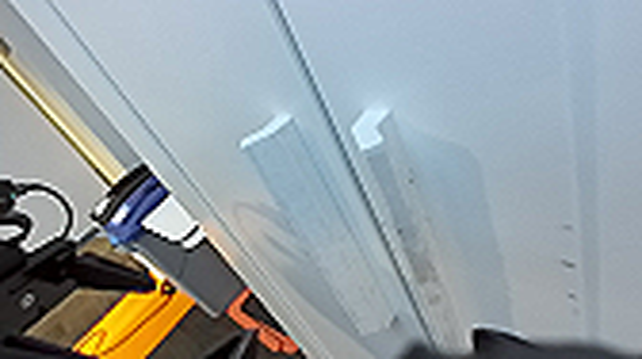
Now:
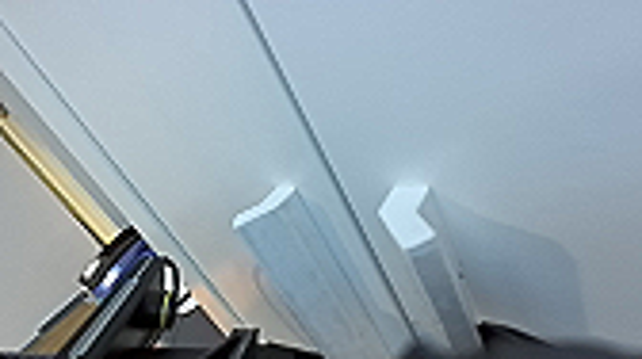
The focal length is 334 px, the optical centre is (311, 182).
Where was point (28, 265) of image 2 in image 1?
[37, 202]
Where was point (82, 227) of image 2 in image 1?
[86, 167]
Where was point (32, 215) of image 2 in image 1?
[37, 154]
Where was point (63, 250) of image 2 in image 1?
[69, 189]
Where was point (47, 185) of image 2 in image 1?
[49, 125]
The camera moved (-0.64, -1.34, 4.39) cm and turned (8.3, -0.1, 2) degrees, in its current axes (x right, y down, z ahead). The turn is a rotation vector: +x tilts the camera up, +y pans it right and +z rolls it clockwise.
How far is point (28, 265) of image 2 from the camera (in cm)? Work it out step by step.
In image 1: (37, 202)
Lens distortion: small
Without the rotation = (37, 202) rotated by (-8.3, 0.1, -2) degrees = (34, 261)
Shift in x = 34 - 28 = 6 px, too small to triangulate
Estimated depth ≈ 163.2 cm
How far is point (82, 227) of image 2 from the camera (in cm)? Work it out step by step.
In image 1: (86, 167)
Lens distortion: small
Without the rotation = (86, 167) rotated by (-8.3, 0.1, -2) degrees = (86, 223)
Shift in x = 86 - 82 = 4 px, too small to triangulate
Estimated depth ≈ 177.4 cm
